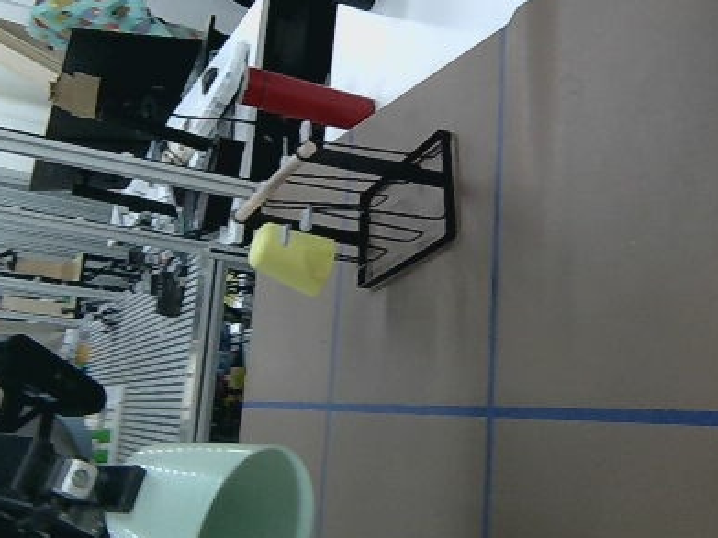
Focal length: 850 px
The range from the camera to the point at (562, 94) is 846 mm.
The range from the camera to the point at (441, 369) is 1021 mm.
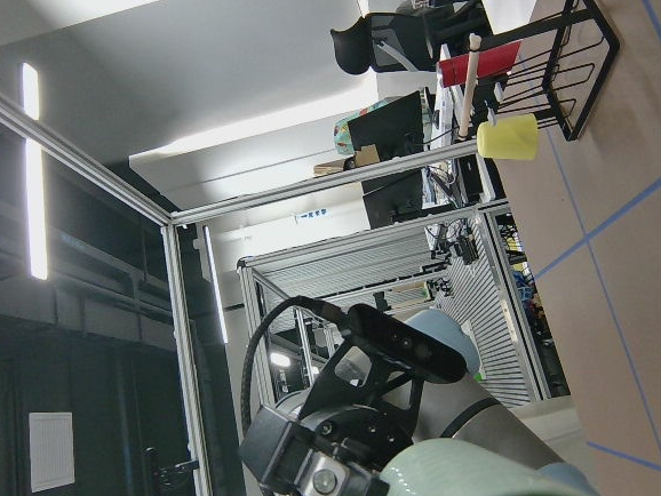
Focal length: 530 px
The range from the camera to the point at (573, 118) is 873 mm.
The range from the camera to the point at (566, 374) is 1253 mm.
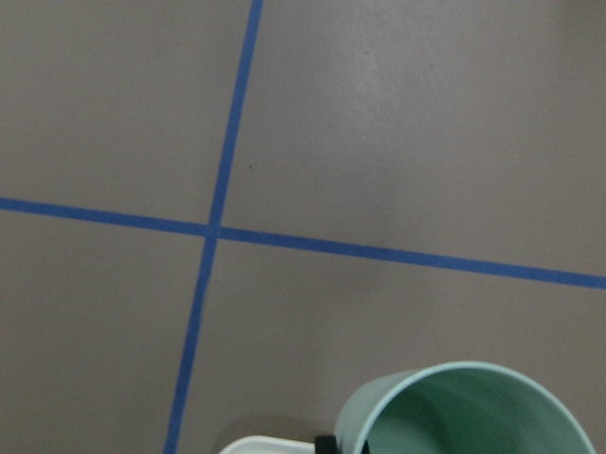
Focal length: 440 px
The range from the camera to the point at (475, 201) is 347 mm.
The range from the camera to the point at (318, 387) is 327 mm.
